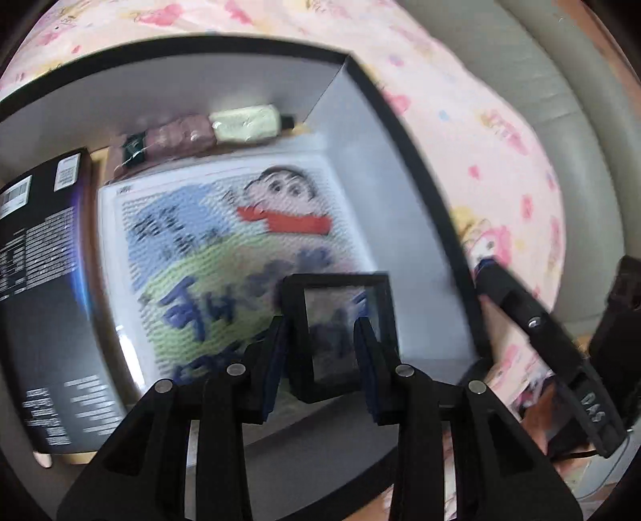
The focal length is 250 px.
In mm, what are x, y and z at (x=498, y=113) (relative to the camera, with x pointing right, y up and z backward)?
(256, 213, -230)

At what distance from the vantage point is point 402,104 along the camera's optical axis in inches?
8.37

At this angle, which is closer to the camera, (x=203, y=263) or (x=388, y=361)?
(x=388, y=361)

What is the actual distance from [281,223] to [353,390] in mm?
106

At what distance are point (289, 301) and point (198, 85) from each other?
0.493 ft

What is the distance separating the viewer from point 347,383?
12.7 centimetres

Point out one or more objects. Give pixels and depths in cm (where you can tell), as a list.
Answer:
- crumpled tube [208,132]: 13.0 cm
- small black-framed clear case [341,333]
- cartoon picture pack [224,225]: 12.4 cm
- grey padded headboard [581,120]
- open black box [373,168]: 14.9 cm
- black carton [35,281]

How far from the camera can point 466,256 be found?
0.112 meters

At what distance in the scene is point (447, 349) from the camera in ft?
0.426

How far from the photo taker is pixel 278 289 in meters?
0.131

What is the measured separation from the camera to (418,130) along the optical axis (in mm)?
211

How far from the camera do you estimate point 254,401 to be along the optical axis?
66mm

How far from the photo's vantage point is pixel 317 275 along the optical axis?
0.434 ft

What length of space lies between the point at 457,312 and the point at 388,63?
0.958 feet

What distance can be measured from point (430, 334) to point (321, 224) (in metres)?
0.099

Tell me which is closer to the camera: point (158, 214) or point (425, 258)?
point (158, 214)

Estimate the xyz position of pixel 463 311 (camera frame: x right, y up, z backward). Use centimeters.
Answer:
(8.1, -2.7, -11.8)

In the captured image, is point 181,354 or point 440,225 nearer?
point 181,354
